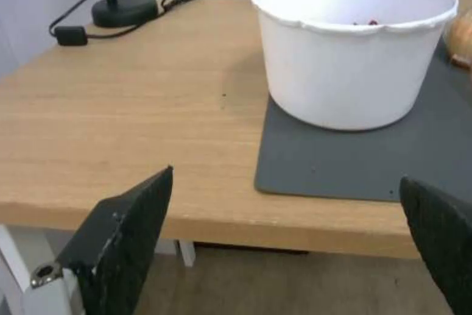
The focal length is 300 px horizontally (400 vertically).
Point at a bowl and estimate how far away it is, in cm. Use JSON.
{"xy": [342, 72], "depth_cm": 29.4}
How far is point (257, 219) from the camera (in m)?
0.271
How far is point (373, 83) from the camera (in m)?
0.299
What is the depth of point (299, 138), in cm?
33.6
